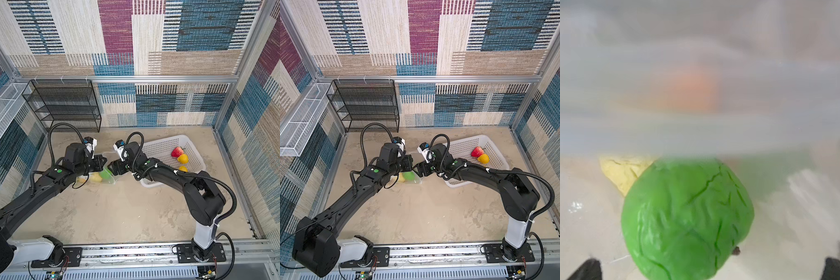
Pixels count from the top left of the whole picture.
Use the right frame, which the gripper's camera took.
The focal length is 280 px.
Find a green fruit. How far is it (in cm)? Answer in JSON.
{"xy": [686, 225], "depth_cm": 13.1}
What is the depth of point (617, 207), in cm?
25.9
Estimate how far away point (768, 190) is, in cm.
21.0
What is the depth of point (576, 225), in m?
0.271
